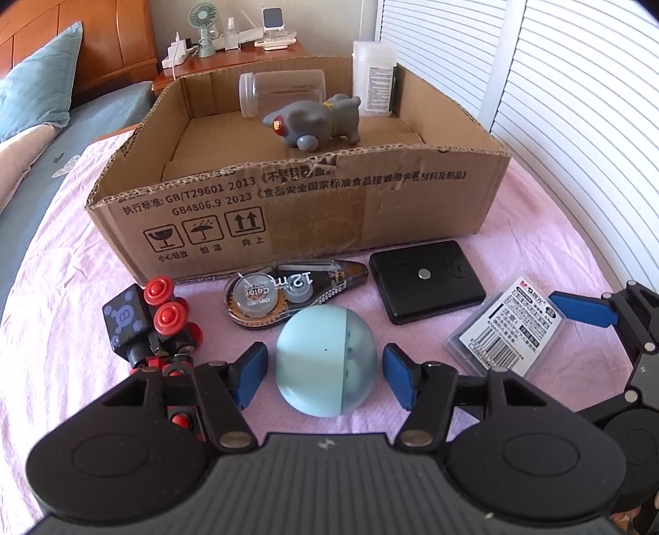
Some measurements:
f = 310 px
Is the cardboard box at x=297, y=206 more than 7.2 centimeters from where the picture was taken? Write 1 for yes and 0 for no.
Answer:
1
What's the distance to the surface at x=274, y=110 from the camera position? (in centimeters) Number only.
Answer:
30.0
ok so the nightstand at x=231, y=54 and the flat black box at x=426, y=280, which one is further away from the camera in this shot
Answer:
nightstand
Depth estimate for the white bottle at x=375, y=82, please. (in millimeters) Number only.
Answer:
269
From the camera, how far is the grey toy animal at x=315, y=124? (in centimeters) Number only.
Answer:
21.2
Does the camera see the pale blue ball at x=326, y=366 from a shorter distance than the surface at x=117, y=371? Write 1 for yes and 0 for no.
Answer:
1
